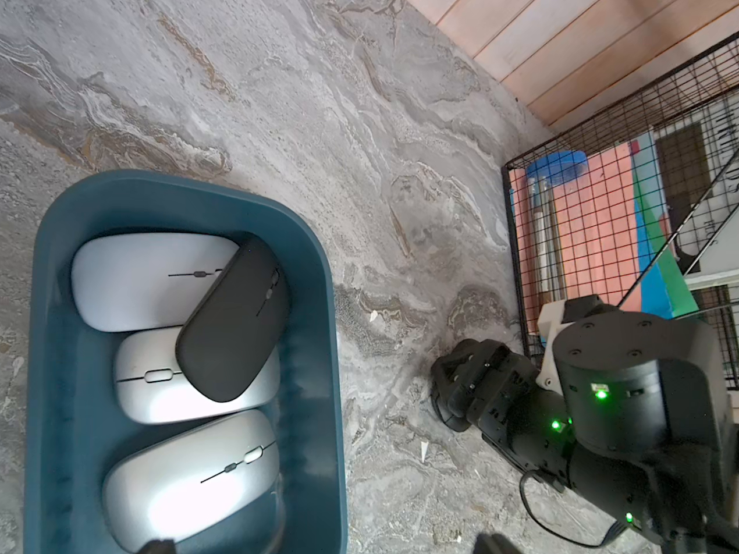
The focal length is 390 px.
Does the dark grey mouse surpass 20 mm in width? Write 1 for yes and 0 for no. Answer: 1
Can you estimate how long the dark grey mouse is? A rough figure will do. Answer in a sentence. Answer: The length of the dark grey mouse is about 98 mm.
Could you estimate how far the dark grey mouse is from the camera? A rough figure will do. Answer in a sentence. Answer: From the lens, the dark grey mouse is about 235 mm away.
